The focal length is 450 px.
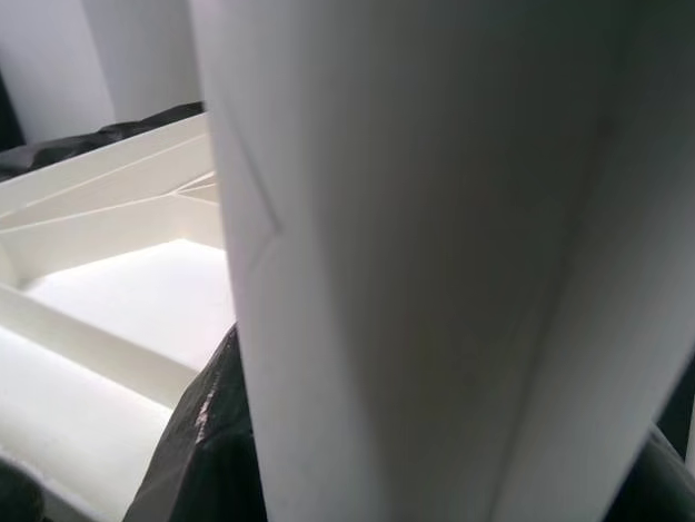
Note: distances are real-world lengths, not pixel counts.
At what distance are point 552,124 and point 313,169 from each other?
0.080ft

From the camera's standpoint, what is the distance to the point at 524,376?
5.5 cm

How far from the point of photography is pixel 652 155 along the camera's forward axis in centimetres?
4.7

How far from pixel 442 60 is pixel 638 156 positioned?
0.077 feet

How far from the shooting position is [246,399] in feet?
0.221

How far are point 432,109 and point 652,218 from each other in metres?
0.030

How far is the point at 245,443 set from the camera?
6.1cm

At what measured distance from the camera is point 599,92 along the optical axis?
4.2 cm

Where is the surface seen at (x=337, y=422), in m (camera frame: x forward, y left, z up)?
(0.059, 0.001, -0.021)

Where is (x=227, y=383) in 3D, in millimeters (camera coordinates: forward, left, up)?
(66, 18, -18)

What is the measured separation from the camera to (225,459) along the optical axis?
0.058m

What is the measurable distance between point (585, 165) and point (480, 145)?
0.011 m

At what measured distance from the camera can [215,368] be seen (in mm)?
70

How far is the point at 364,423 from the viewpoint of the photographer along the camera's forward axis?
59 mm

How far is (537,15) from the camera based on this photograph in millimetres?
39

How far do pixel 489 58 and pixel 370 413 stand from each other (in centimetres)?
4.3

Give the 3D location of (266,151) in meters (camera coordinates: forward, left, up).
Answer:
(0.051, 0.009, 0.012)
